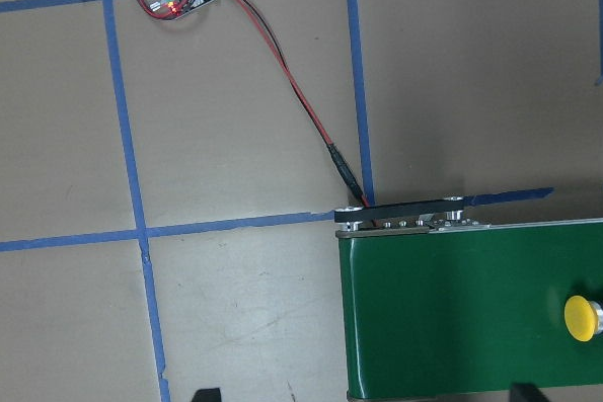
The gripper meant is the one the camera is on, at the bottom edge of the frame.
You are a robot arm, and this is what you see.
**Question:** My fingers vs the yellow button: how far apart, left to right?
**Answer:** right by 209 millimeters

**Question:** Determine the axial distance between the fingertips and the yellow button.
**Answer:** 239 millimeters

